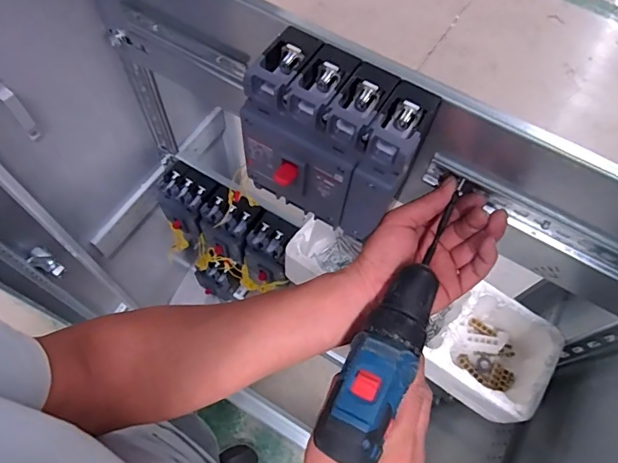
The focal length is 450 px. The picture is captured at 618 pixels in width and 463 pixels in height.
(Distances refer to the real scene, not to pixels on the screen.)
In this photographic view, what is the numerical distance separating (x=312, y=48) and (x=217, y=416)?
1.29 metres

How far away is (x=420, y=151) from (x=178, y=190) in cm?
41.5

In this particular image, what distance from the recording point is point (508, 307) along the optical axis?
0.55 m

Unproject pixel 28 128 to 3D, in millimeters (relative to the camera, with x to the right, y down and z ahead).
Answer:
(-313, -116, 506)

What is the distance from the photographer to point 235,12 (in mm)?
394

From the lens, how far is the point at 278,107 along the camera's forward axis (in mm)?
356

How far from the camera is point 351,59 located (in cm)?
35.6

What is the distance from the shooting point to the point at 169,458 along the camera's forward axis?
0.42 m

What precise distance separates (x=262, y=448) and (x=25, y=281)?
855mm

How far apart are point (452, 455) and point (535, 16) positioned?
217.4 cm

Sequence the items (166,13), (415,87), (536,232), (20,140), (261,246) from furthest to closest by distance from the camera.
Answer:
(261,246)
(20,140)
(166,13)
(536,232)
(415,87)

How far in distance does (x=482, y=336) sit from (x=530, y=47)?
204.2 centimetres

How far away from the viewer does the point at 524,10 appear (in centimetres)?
222.4

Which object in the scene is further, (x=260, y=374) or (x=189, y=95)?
(x=189, y=95)

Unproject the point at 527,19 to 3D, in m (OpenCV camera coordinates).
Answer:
(1.085, -1.056, 2.212)

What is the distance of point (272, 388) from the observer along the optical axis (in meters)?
1.39

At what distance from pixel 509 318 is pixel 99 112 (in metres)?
0.62

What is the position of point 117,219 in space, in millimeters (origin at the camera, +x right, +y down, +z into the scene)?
(-310, -19, 730)

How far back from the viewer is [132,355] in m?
0.35

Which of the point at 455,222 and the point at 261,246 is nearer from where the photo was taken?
the point at 455,222

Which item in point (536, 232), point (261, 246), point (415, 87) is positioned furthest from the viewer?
point (261, 246)

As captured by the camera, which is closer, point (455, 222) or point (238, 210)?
point (455, 222)

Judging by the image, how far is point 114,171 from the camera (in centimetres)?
72.4
